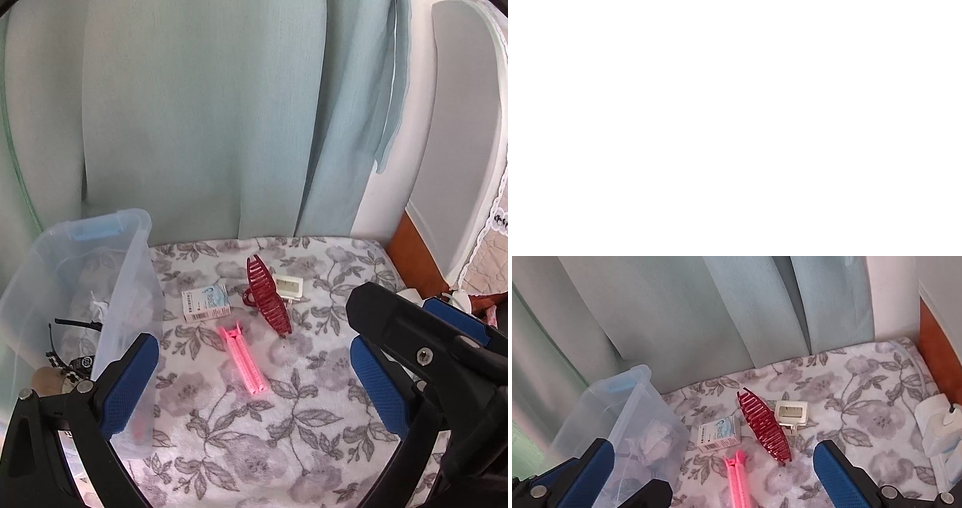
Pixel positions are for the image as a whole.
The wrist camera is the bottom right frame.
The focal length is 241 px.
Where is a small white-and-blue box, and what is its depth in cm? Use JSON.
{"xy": [720, 435], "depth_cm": 38.0}
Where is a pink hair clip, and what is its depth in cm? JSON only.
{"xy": [739, 482], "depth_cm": 30.3}
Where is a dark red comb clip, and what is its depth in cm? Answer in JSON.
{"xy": [763, 429], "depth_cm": 33.3}
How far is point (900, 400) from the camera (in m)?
0.271
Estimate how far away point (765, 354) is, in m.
0.434
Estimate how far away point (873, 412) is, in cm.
28.7
